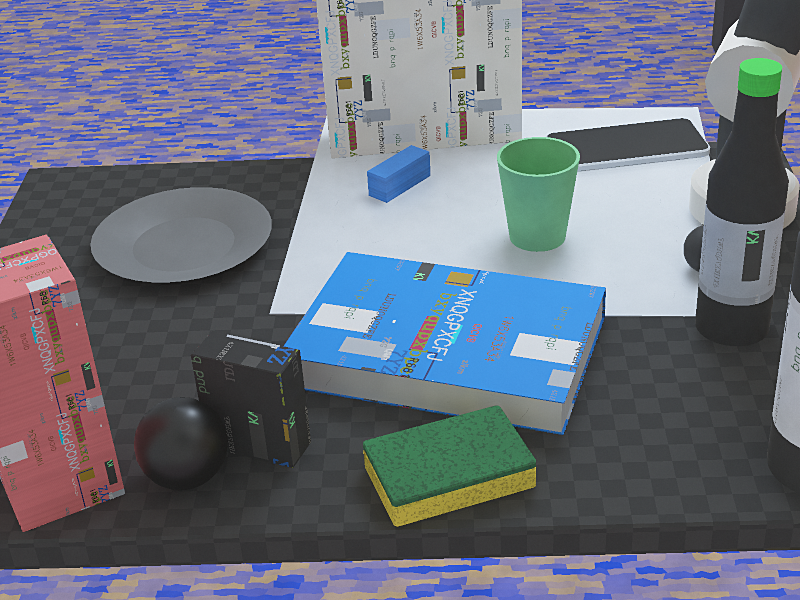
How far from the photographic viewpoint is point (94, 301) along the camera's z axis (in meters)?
1.16

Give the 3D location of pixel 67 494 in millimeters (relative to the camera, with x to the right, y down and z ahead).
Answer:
(-235, 138, 923)

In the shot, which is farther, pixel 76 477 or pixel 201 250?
pixel 201 250

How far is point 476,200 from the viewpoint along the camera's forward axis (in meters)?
1.27

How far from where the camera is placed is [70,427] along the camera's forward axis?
896mm

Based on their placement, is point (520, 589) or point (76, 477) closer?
point (76, 477)

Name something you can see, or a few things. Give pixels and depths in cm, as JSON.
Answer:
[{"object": "sponge", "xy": [448, 465], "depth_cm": 91.7}, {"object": "box", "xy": [255, 396], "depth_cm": 93.4}]

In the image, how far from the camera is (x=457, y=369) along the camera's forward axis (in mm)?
997

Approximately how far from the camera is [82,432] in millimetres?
903

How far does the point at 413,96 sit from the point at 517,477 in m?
0.53

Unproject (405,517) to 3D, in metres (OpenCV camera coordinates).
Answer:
(0.004, 0.150, 0.901)

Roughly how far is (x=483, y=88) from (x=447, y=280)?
304mm

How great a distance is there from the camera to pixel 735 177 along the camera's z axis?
3.204 ft

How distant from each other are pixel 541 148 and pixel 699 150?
209mm

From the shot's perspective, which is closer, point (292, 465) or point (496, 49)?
point (292, 465)

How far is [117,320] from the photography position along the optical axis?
1.13 m

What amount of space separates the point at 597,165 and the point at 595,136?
0.186 ft

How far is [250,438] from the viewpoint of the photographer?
3.152 feet
